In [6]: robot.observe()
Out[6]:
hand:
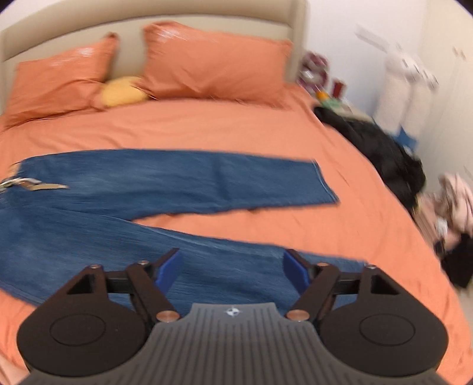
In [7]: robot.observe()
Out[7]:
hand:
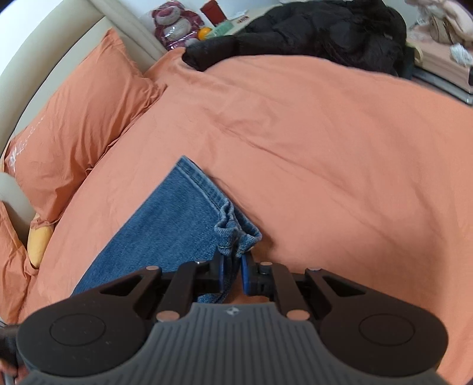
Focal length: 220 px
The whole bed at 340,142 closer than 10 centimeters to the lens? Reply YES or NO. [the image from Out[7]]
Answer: NO
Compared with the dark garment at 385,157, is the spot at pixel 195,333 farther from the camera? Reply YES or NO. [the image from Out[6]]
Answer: NO
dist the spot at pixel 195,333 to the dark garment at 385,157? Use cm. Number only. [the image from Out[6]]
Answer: 110.8
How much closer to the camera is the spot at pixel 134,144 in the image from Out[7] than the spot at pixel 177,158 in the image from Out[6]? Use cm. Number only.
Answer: 10.4
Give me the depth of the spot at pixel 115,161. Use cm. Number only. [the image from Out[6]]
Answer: 50.3
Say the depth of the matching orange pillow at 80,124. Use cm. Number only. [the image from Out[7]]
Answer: 48.2
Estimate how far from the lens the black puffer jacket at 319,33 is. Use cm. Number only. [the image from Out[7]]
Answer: 43.1
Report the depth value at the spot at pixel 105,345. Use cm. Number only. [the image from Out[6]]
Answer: 3.9
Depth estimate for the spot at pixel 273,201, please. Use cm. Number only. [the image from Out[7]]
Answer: 18.8
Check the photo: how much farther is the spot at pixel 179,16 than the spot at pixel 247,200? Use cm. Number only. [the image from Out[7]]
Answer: 49.0
